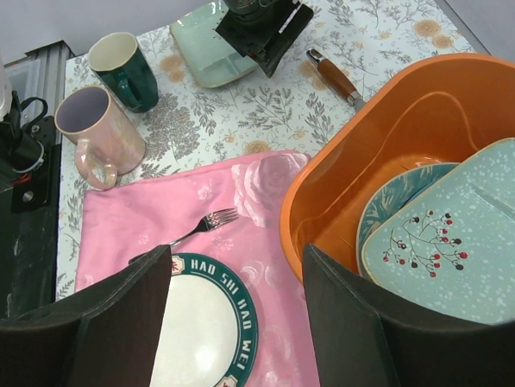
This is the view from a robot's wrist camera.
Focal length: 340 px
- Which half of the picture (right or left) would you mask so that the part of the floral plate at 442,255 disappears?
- Right
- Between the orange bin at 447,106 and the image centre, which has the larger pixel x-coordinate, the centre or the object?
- The object
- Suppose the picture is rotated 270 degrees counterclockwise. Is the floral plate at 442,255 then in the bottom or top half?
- Bottom
